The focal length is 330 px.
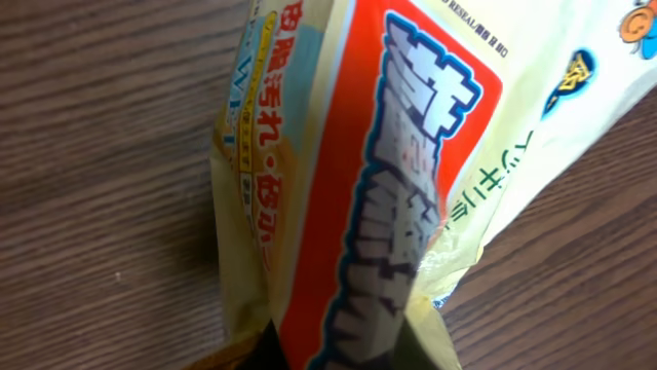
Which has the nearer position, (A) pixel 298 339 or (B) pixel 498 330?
(A) pixel 298 339

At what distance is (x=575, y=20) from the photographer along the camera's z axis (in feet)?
0.30

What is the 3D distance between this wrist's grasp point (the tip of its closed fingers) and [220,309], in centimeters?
6.7

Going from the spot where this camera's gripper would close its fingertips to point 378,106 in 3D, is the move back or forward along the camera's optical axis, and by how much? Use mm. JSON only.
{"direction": "back", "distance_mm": 23}

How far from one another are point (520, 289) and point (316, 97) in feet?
0.48

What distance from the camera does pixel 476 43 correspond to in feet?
0.28

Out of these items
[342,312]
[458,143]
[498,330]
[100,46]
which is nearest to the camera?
[342,312]

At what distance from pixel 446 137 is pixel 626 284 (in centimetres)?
16.0

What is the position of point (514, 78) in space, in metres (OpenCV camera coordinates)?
(0.052, -0.030, 0.093)

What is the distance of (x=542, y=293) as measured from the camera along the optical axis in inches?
6.37

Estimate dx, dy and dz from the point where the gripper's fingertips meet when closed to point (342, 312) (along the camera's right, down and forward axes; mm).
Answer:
(4, -8, -29)

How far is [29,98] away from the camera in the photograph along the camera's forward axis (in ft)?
0.38

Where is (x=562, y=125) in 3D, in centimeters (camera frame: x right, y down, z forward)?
(7.6, -2.0, 10.8)

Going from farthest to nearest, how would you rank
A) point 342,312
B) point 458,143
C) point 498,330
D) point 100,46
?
1. point 498,330
2. point 100,46
3. point 458,143
4. point 342,312

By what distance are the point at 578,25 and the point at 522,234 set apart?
3.68 inches

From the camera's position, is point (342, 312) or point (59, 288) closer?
point (342, 312)

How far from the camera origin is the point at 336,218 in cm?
7.0

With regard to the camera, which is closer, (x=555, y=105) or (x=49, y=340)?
(x=555, y=105)

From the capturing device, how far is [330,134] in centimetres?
7.2

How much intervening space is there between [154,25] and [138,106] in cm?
2.9

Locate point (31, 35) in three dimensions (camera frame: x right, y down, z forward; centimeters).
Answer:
(-10.2, -5.2, 11.3)

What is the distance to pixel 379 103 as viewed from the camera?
0.07 m

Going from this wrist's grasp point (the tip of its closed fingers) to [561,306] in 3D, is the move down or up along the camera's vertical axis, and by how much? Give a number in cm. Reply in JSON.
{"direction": "down", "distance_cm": 2.7}

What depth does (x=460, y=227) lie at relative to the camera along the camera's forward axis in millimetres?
109

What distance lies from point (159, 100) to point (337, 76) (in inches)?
3.21

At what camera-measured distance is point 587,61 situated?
3.85 inches

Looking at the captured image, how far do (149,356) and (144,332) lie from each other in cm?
1.1
